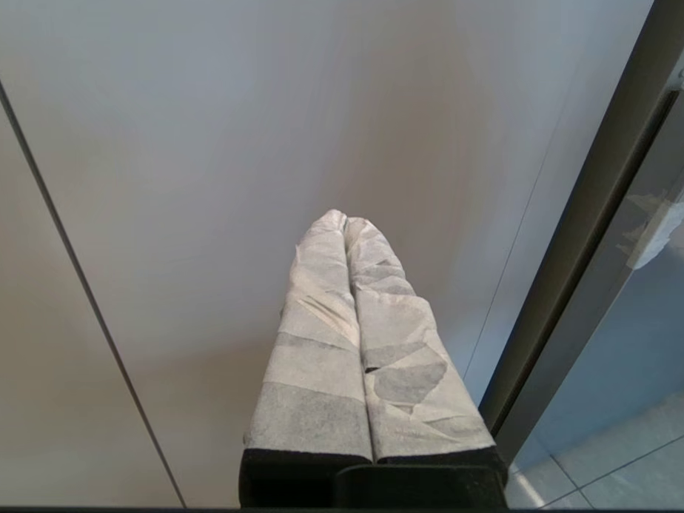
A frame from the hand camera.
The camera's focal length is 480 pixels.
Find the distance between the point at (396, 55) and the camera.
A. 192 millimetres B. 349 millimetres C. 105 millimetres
B

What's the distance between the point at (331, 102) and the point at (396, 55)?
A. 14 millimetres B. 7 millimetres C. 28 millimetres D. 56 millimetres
D

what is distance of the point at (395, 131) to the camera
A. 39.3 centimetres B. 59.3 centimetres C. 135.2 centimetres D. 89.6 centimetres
A

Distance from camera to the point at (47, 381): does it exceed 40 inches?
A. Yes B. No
B

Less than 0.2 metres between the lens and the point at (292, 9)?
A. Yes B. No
B

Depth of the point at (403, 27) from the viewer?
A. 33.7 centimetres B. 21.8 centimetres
A

